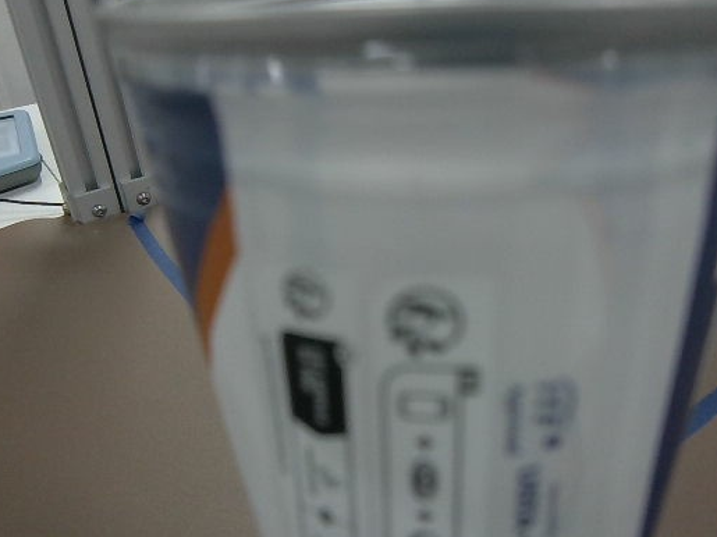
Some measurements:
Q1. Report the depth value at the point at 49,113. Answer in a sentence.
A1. Looking through the camera, the point at 49,113 is about 0.437 meters away.

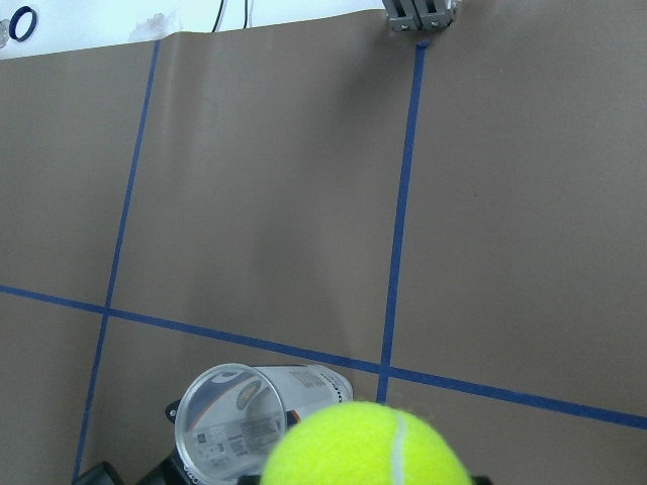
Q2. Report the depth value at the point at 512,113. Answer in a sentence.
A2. Looking through the camera, the point at 512,113 is about 0.467 meters away.

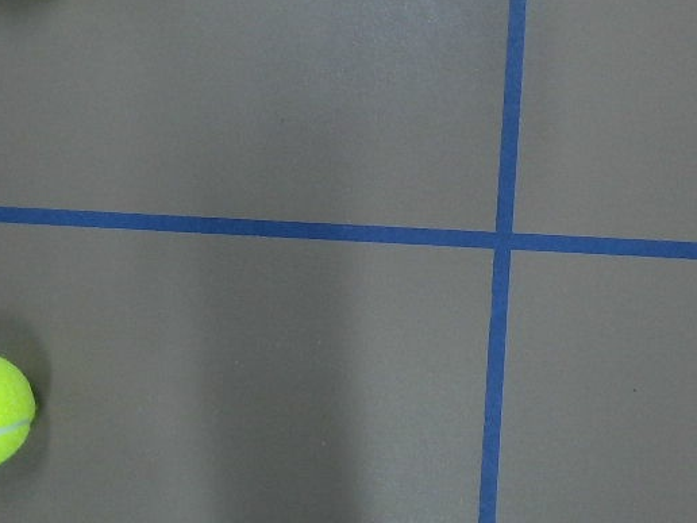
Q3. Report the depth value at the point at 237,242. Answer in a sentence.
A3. Looking through the camera, the point at 237,242 is about 0.386 meters away.

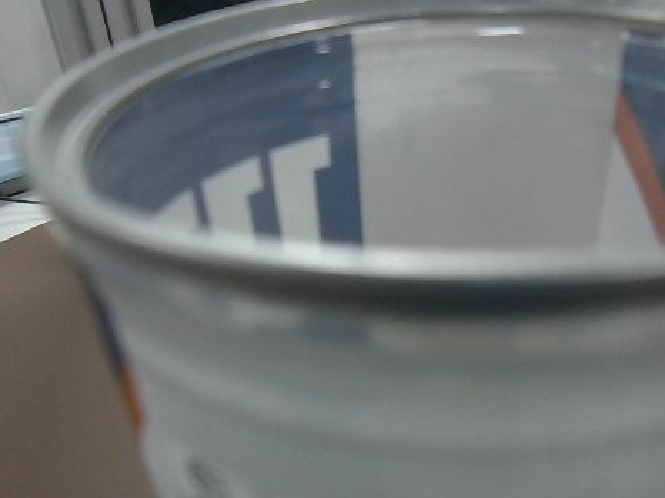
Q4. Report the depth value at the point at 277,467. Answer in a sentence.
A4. Looking through the camera, the point at 277,467 is about 0.088 meters away.

